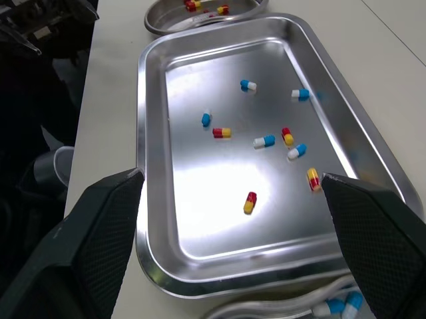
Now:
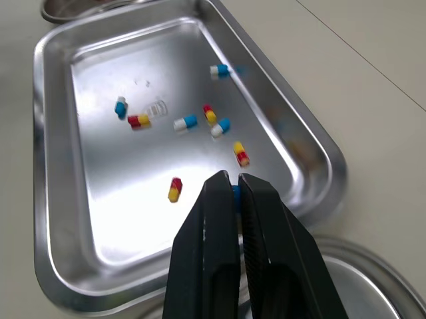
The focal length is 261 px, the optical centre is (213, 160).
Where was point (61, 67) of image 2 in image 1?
[157, 73]
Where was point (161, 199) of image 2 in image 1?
[236, 209]
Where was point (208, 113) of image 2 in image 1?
[286, 136]
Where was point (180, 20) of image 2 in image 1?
[267, 39]
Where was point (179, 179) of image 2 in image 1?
[255, 194]
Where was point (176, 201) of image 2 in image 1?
[250, 213]
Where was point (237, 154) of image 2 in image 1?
[311, 179]
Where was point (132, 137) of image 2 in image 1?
[214, 147]
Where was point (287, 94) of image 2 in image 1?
[368, 130]
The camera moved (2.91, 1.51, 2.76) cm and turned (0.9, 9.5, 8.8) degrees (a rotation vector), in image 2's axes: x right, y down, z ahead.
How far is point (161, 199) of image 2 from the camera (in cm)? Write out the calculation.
Same point in image 1: (236, 209)
Lens distortion: small
Corrected for the turn = (236, 209) rotated by (-0.9, -9.5, -8.8) degrees = (200, 212)
Parallax in x = 200 - 161 = 39 px
Pixels from centre = 200 - 213 = -13 px
Depth = (focal length * move right - pixels from centre * move ahead) / parallax = (261 * 2.91 - (-13) * 2.76) / 39 = (759.51 - (-35.88)) / 39 = 795.39 / 39 = 20.4 cm
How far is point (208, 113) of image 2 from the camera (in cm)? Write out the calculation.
Same point in image 1: (286, 136)
Lens distortion: small
Corrected for the turn = (286, 136) rotated by (-0.9, -9.5, -8.8) degrees = (237, 134)
Parallax in x = 237 - 208 = 29 px
Pixels from centre = 237 - 213 = 24 px
Depth = (focal length * move right - pixels from centre * move ahead) / parallax = (261 * 2.91 - 24 * 2.76) / 29 = (759.51 - 66.24) / 29 = 693.27 / 29 = 23.9 cm
